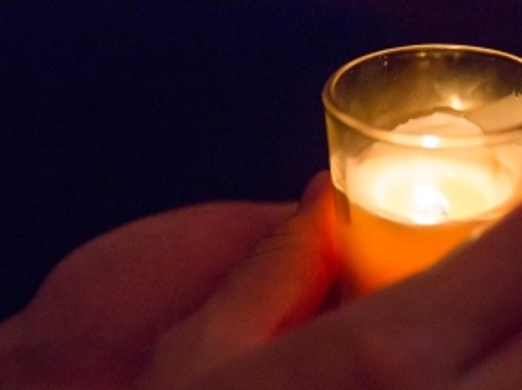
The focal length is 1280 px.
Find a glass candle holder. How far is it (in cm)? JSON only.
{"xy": [432, 152], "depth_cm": 28.3}
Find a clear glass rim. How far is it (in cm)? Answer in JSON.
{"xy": [445, 141], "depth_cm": 27.8}
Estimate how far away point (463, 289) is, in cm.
26.1
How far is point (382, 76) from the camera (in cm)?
31.6
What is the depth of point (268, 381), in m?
0.26
